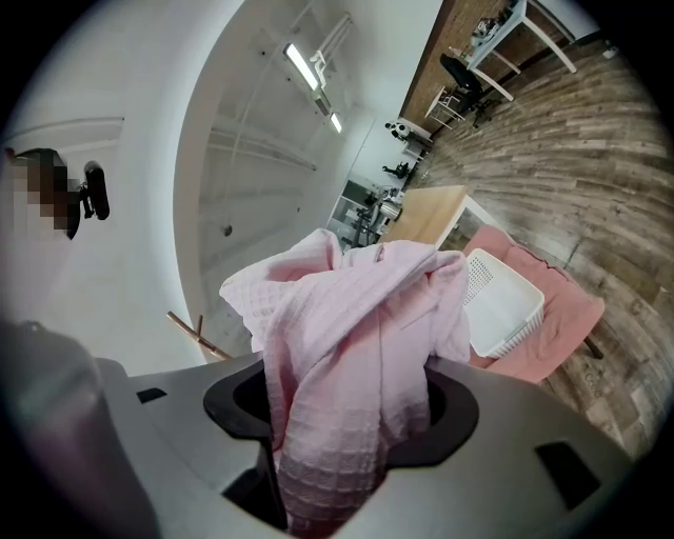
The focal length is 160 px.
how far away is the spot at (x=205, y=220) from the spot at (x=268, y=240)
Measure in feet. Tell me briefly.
~7.8 ft
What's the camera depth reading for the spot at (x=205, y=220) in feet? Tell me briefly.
Estimated at 7.1 ft.
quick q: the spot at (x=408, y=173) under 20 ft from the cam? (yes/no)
yes
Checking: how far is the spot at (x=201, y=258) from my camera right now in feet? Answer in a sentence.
I'd say 7.9 ft.
